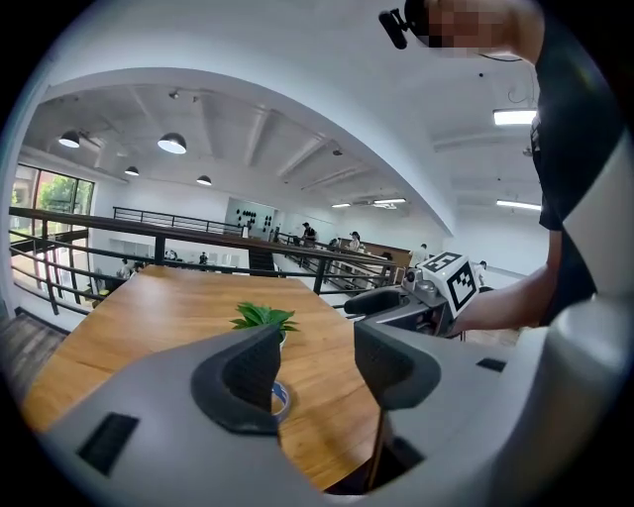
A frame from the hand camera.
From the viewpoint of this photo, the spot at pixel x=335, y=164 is 420 centimetres away.
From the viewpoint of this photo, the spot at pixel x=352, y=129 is 119 centimetres away.
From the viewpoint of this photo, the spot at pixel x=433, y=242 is 420 centimetres away.
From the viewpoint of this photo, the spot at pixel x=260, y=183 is 537 centimetres away.
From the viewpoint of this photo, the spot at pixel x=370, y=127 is 132 centimetres away.
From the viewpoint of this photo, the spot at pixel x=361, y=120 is 123 centimetres away.
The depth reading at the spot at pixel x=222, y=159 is 452 centimetres.
